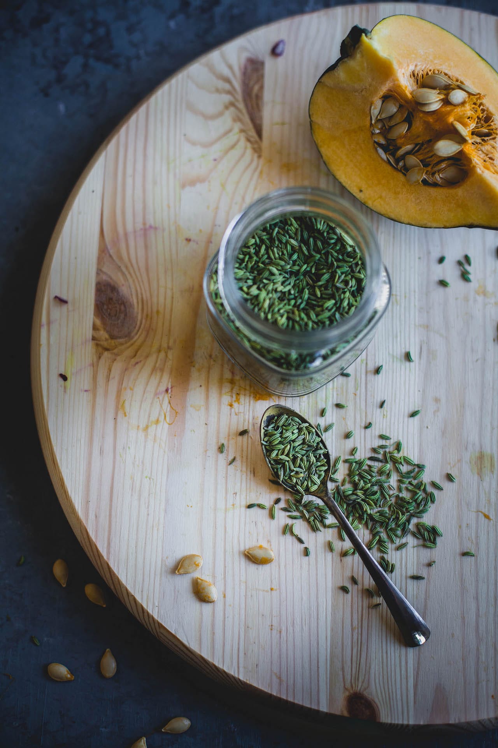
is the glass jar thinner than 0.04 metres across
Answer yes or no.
No.
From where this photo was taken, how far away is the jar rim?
Roughly 0.317 metres from the viewpoint.
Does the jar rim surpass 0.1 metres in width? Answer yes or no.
No.
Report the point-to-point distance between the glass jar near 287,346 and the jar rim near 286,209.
I get 0.068 metres.
